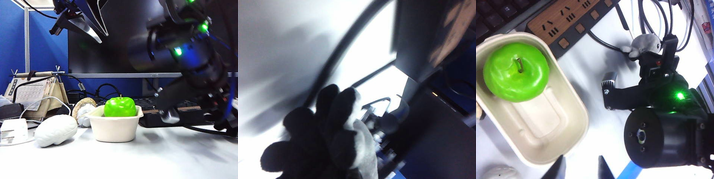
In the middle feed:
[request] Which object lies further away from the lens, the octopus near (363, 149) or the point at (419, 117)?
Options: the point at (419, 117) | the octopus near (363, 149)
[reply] the point at (419, 117)
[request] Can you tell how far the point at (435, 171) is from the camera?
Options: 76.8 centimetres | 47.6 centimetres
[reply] 47.6 centimetres
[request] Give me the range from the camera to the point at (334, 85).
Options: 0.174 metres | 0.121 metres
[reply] 0.121 metres
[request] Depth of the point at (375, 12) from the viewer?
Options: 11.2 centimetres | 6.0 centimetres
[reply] 11.2 centimetres
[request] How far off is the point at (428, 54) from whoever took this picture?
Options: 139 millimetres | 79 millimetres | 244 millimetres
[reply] 139 millimetres
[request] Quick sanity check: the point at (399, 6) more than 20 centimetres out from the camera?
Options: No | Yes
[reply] No
